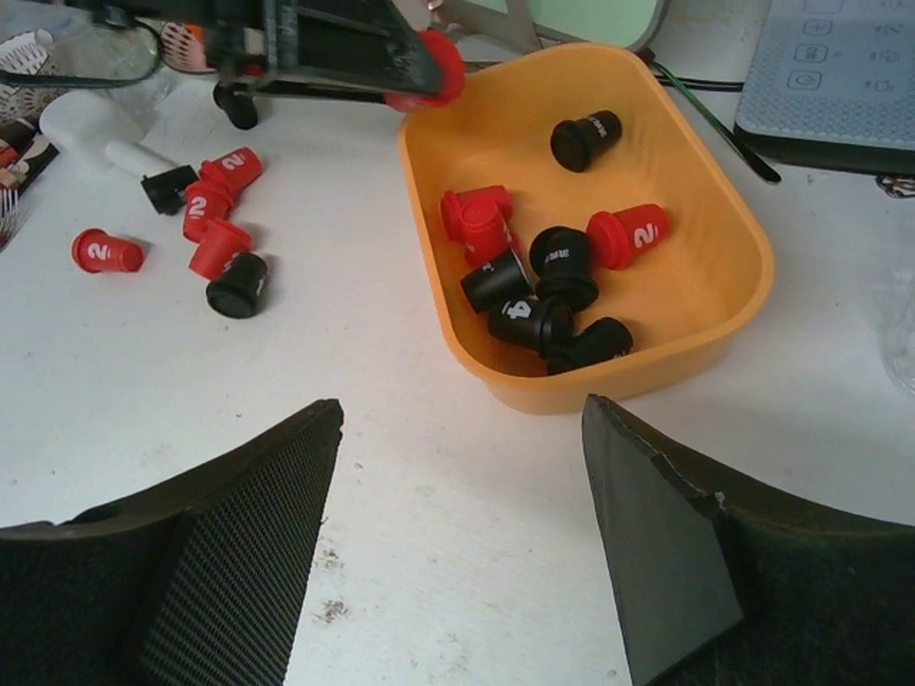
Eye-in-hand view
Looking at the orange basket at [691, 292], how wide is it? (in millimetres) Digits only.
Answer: 162
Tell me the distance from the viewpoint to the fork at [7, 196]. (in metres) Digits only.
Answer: 0.534
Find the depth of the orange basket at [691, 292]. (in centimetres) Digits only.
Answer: 33.1
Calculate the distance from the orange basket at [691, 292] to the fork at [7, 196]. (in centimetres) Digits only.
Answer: 61.7
